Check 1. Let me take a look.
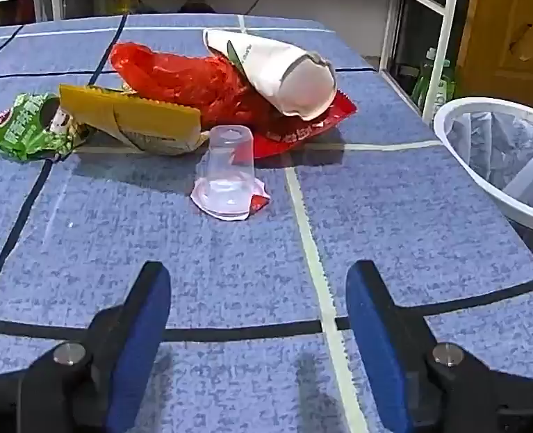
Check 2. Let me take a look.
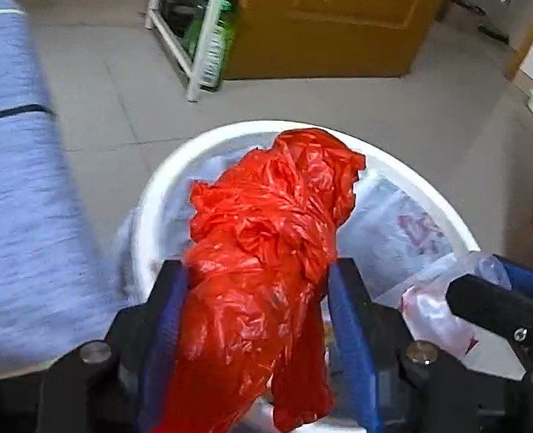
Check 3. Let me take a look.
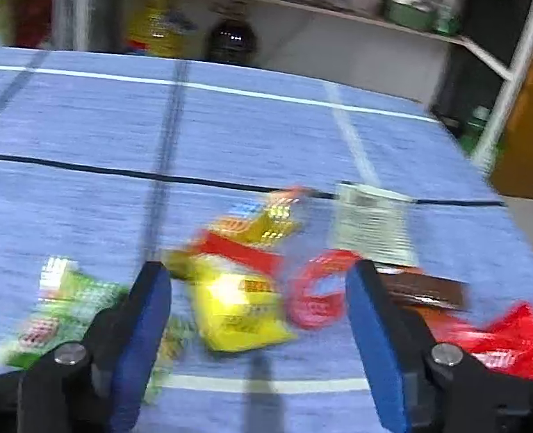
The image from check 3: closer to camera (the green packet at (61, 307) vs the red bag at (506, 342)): the green packet
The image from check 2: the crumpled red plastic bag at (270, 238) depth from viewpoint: 119mm
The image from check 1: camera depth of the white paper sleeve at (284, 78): 265mm
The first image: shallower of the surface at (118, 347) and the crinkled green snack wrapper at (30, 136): the surface at (118, 347)
